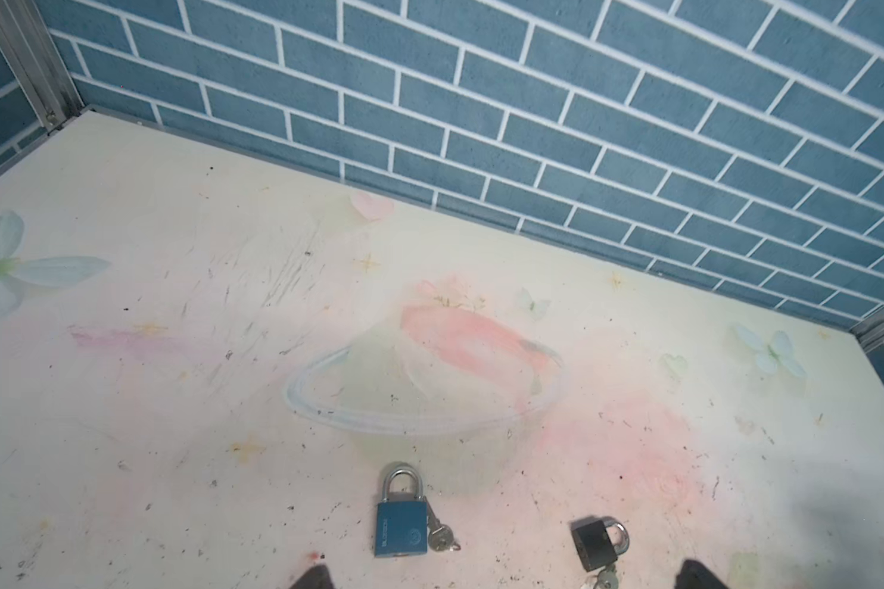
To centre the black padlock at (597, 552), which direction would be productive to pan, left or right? right
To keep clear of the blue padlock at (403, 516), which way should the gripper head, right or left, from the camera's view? right
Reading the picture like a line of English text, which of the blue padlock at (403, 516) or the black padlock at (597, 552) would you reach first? the blue padlock
